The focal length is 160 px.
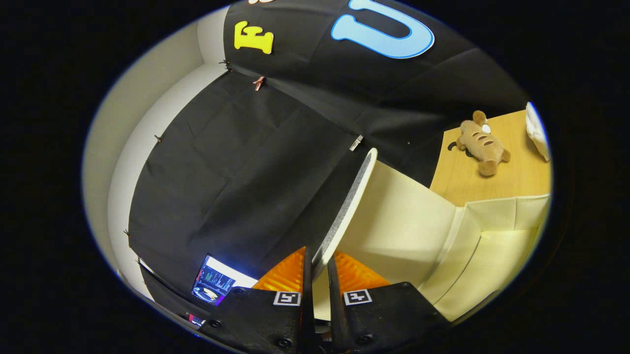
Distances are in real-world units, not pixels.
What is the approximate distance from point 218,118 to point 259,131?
1.008ft

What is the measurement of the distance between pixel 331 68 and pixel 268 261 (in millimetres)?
1091

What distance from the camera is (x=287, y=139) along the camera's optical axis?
0.789 metres

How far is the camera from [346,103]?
0.733 meters

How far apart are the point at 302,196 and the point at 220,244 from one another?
1.745 ft

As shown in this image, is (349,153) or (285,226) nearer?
(285,226)

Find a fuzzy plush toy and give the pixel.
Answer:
[482, 142]

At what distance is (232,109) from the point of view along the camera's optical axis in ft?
2.524

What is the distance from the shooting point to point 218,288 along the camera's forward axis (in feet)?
1.766

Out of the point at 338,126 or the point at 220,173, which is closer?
the point at 220,173

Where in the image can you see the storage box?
(443, 241)

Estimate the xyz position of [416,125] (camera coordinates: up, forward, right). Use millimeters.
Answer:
(315, 615, 458)

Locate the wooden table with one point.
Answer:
(517, 177)

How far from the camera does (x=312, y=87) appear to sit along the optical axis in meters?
0.738

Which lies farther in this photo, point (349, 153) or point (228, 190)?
point (349, 153)

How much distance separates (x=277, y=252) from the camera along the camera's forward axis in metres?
0.712

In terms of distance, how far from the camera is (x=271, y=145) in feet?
2.549

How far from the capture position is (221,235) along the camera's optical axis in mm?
682

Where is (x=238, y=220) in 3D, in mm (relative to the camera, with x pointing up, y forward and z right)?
(-210, 709, -396)

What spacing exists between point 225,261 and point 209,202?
1.217 feet
